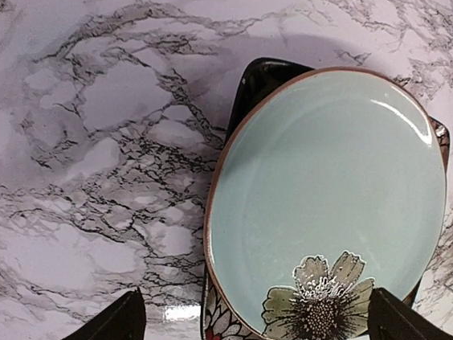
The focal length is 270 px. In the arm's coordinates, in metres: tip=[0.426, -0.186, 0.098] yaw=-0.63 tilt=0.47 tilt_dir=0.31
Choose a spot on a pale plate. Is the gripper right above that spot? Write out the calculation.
Pale plate: at (309, 184)
Going straight down, the gripper lands at: (228, 259)
Gap right in the picture: about 0.053 m
Gap up in the picture: about 0.038 m
Picture right, in the arm's axes = (cos(yaw), sin(yaw)) = (cos(-0.63), sin(-0.63)) = (0.808, -0.589)
Picture up, in the arm's axes = (-sin(yaw), cos(yaw)) = (0.589, 0.808)
Move = gap right * picture right + gap up * picture up = 0.053 * (0.808, -0.589) + 0.038 * (0.589, 0.808) = (0.065, -0.001) m
Target = tip + move = (0.426, -0.186) + (0.065, -0.001) = (0.491, -0.187) m
Length of the move = sqrt(0.065^2 + (-0.001)^2) = 0.065 m
Lined up (within 0.02 m)? 0.065 >= 0.02, so no
